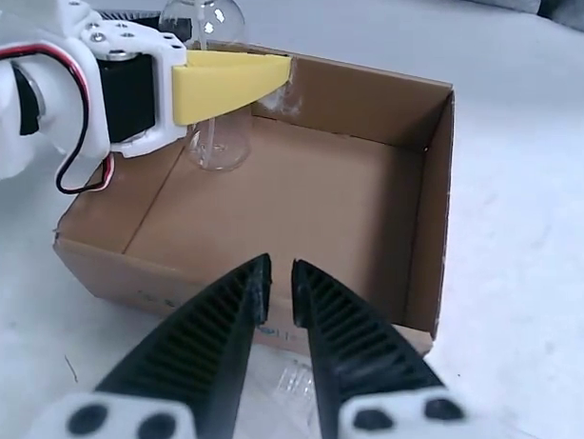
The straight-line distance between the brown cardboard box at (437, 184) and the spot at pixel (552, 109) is 17 cm.
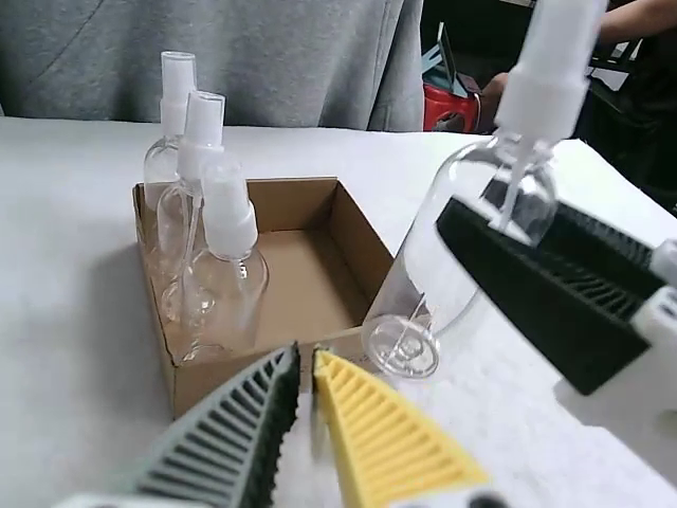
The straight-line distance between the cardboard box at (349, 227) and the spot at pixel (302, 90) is 21 cm.
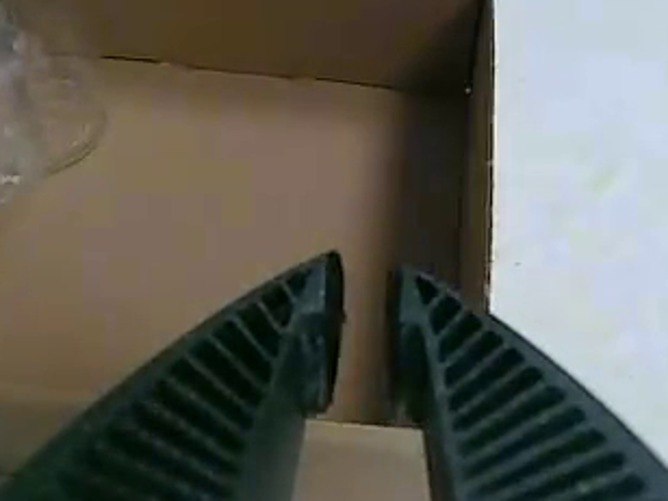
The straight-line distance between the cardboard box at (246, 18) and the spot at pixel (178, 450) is 22 cm.
